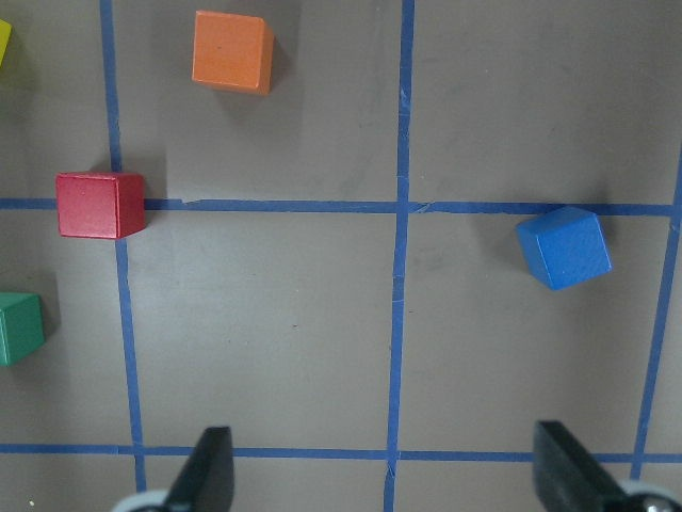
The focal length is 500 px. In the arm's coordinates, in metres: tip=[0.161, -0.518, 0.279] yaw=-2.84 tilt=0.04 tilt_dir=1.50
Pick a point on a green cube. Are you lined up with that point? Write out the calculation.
Green cube: at (22, 336)
Going straight down, the gripper lands at: (361, 275)
Offset right in the image ≈ -0.292 m
Offset up in the image ≈ -0.044 m
Image right, in the arm's axes = (cos(yaw), sin(yaw)) = (cos(-2.84), sin(-2.84)) = (-0.955, -0.297)
Image up, in the arm's axes = (-sin(yaw), cos(yaw)) = (0.297, -0.955)
Move = offset right × image right + offset up × image up = -0.292 × (-0.955, -0.297) + (-0.044) × (0.297, -0.955) = (0.266, 0.129) m
New position = tip + move = (0.161, -0.518) + (0.266, 0.129) = (0.427, -0.389) m
Distance to move = √(0.266² + 0.129²) = 0.296 m
Lined up (within 0.02 m)? 0.296 ≥ 0.02, so no
